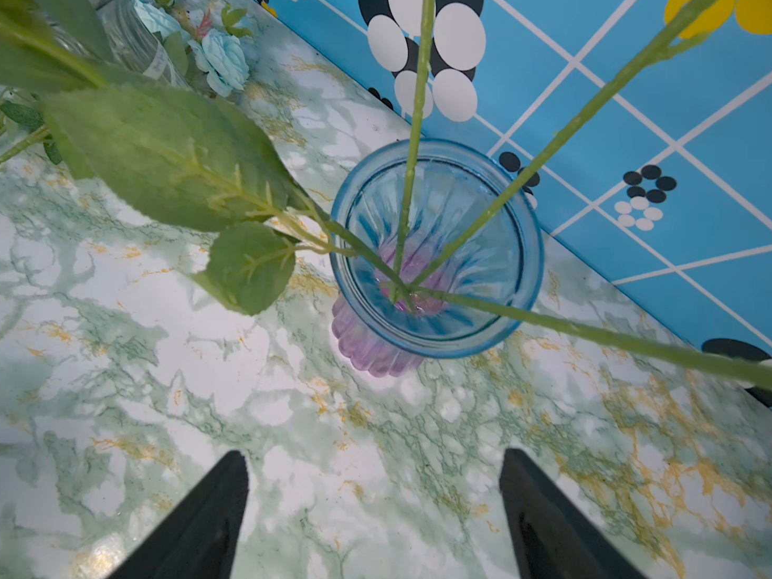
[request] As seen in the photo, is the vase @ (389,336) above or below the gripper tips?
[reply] above
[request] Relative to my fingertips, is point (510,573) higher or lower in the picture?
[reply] lower
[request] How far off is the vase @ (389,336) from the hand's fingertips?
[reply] 0.063 m
